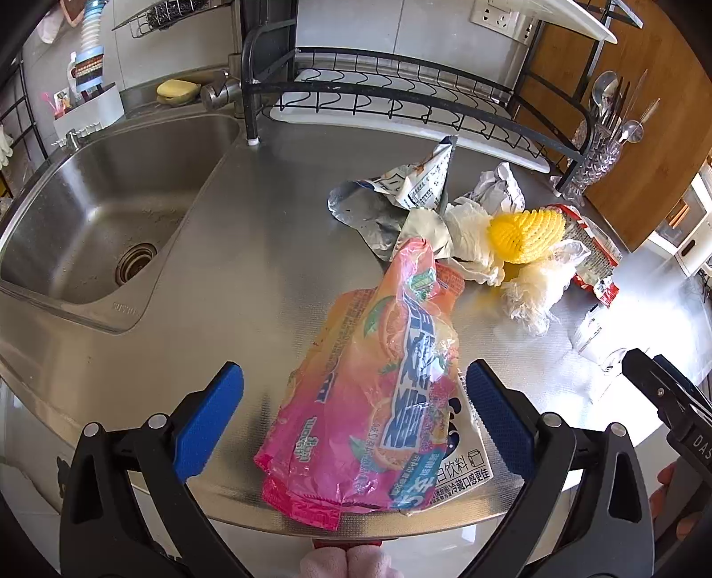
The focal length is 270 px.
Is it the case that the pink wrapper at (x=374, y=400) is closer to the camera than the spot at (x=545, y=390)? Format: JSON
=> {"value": true}
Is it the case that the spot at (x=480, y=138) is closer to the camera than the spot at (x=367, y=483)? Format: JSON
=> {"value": false}
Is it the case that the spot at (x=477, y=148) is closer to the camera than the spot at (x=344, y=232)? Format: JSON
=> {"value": false}
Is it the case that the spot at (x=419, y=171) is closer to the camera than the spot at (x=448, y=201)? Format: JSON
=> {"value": true}
